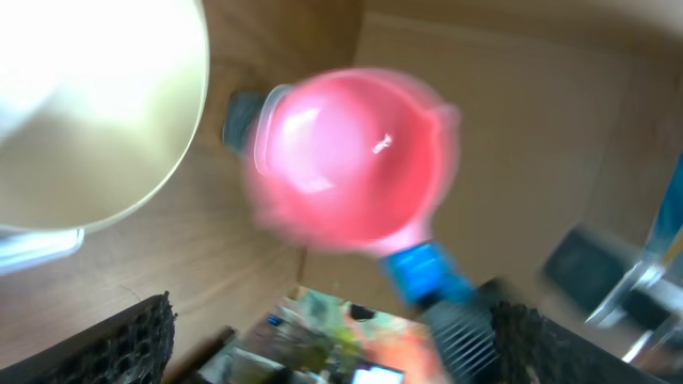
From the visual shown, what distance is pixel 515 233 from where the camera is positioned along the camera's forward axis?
0.774m

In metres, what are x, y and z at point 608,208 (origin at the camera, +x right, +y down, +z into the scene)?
(0.571, 0.034, 0.738)

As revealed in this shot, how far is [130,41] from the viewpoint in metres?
0.230

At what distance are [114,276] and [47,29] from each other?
0.244 m

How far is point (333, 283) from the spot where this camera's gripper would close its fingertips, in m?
0.834

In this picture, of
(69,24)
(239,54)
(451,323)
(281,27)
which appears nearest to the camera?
(451,323)

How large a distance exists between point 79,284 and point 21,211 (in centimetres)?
18.9

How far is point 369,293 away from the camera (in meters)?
0.873

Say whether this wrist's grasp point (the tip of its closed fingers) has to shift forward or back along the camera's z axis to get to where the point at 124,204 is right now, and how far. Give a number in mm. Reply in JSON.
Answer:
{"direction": "forward", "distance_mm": 108}

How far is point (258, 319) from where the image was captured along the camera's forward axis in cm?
81.4

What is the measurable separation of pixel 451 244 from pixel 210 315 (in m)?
0.537

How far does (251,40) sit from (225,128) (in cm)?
12.0

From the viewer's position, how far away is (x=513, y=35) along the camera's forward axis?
0.775 m

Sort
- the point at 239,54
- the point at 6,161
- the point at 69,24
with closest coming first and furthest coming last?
the point at 6,161 → the point at 69,24 → the point at 239,54

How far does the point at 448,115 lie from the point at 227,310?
634 mm

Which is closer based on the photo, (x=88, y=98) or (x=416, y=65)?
(x=88, y=98)

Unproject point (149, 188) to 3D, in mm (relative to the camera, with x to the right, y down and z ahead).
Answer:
(-121, -3, 216)

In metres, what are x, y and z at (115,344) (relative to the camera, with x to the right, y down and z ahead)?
(-0.048, 0.032, 0.072)

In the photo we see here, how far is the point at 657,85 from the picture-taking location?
70.6 centimetres

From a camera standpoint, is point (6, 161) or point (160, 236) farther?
point (160, 236)

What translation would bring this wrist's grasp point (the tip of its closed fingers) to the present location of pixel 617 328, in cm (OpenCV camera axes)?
(13.6, 3.3, 7.3)

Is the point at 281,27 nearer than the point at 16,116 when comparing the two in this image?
No

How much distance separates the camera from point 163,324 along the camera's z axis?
9.0 centimetres

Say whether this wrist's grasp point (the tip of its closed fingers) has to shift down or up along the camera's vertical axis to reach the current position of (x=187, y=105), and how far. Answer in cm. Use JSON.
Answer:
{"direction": "up", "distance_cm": 9.5}

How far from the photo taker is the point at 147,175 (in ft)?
0.726

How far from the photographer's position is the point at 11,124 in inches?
7.53

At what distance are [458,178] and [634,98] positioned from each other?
389mm
